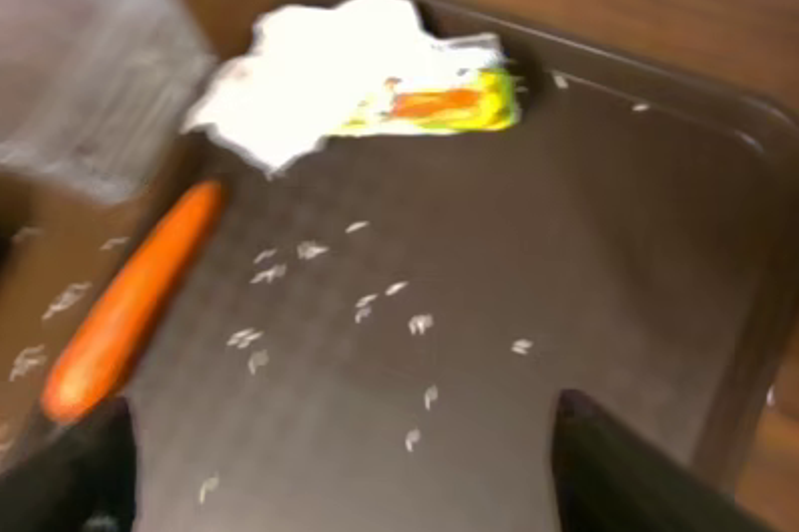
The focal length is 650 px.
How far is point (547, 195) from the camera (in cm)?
31.6
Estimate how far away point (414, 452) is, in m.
0.293
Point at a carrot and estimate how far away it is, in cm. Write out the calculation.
Position in the image: (93, 364)
Endpoints: (56, 419), (215, 182)
Size in pixels = √((215 − 56)² + (419 − 182)²) = 285 px
Actual size ≈ 14.1 cm
Distance = focal length × actual size ÷ size in pixels = 650 × 14.1 ÷ 285 = 32.2 cm
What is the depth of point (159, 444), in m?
0.322
